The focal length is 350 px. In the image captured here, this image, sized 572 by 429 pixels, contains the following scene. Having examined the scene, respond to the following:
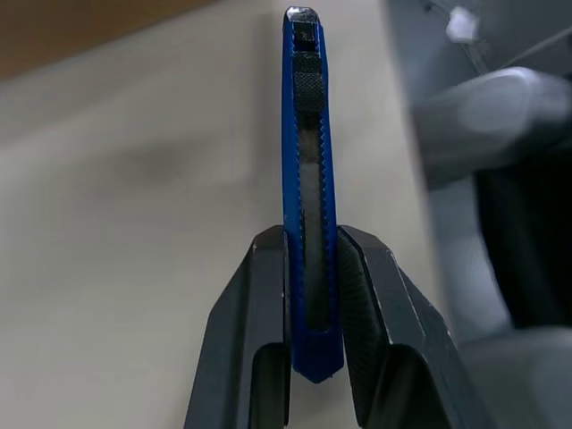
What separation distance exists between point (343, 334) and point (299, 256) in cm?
2.2

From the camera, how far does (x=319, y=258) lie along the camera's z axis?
91 mm

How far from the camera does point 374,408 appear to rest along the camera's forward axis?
0.217ft

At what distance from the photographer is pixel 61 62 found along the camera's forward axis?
0.130 meters

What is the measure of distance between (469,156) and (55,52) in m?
0.332

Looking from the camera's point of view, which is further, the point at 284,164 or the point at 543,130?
the point at 543,130

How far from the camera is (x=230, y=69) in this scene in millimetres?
138

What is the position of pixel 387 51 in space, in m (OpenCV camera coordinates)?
(0.044, -0.072, 0.152)

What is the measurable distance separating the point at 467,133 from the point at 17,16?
33.7 cm

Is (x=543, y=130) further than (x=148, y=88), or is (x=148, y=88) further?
(x=543, y=130)

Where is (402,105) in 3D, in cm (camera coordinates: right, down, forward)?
(4.7, -4.5, 14.0)

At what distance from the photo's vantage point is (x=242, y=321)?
2.50 inches

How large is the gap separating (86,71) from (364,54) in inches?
4.37

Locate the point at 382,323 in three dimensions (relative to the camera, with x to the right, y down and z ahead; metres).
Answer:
(0.017, 0.019, 0.062)

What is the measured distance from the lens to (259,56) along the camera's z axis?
141mm

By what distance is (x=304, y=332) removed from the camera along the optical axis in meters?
0.085

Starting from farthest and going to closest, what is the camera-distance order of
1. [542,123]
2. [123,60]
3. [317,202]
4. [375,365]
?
[542,123], [123,60], [317,202], [375,365]

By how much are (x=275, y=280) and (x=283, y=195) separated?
0.035m

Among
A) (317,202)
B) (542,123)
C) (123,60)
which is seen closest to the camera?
(317,202)

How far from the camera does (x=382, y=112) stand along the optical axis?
13.7 cm

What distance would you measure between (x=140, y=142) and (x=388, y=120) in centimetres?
9.1

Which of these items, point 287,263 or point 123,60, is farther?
point 123,60

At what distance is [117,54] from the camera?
0.448 feet
